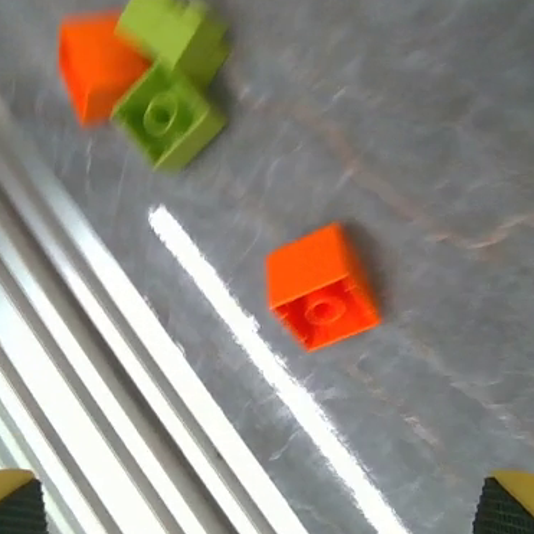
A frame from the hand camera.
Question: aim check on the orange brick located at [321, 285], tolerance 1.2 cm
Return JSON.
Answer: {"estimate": false}

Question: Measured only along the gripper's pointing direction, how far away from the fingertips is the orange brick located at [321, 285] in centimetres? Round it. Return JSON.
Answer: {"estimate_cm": 11}

